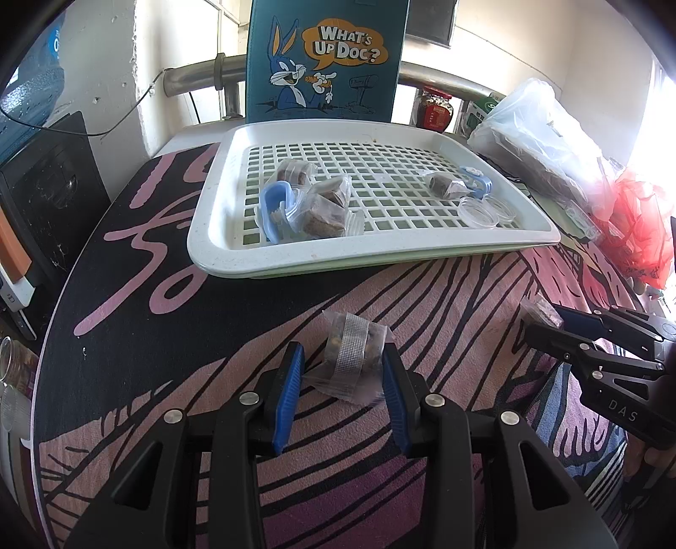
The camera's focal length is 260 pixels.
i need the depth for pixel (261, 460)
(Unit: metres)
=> 0.092 m
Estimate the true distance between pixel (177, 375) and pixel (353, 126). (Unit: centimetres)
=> 33.2 cm
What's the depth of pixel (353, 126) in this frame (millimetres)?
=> 296 mm
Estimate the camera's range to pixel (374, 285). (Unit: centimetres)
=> 16.5 cm
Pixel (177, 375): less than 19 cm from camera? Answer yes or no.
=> yes
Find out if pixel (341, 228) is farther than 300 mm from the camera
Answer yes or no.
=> no
